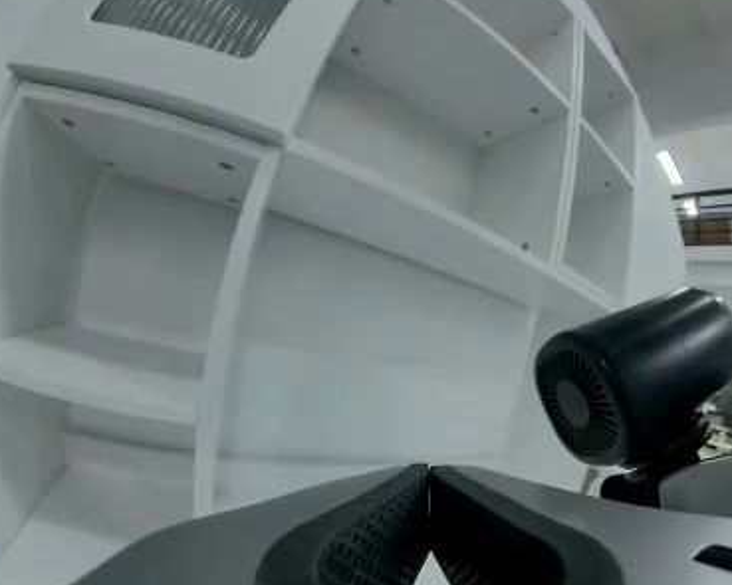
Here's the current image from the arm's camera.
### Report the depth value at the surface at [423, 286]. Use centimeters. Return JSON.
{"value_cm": 59.8}

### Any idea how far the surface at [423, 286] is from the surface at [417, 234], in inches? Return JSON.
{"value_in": 7.8}

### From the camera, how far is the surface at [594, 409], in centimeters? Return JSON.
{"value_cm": 10.0}

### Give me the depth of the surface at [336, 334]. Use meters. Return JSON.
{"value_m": 0.537}

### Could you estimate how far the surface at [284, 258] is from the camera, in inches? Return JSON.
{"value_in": 19.9}

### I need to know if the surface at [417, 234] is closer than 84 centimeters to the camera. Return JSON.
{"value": true}

